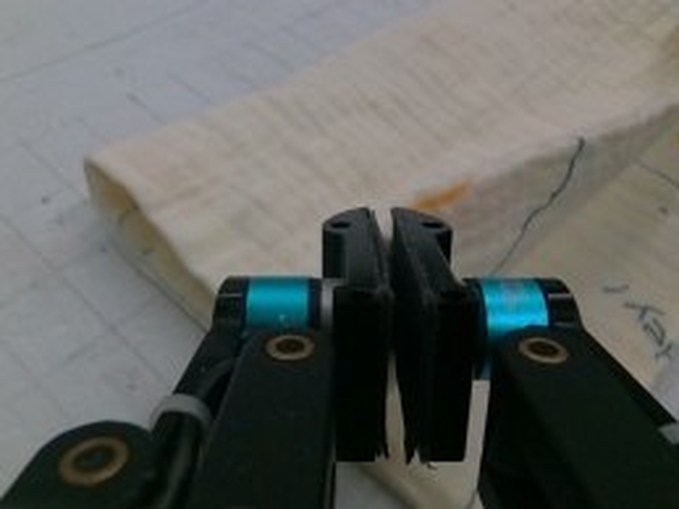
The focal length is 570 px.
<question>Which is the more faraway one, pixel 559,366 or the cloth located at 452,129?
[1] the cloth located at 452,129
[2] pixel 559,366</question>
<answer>[1]</answer>
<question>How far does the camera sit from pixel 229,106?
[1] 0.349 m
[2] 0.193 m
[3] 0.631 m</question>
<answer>[2]</answer>
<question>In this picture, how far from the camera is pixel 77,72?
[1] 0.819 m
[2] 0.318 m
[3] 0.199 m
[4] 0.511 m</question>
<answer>[3]</answer>
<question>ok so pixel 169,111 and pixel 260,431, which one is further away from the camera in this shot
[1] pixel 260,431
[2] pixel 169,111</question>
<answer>[2]</answer>
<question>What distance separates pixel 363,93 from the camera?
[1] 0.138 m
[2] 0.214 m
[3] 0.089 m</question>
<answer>[2]</answer>
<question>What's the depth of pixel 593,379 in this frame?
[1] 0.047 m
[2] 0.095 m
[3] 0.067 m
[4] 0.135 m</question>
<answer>[3]</answer>
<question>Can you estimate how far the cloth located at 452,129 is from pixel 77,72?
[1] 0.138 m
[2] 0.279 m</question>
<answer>[1]</answer>
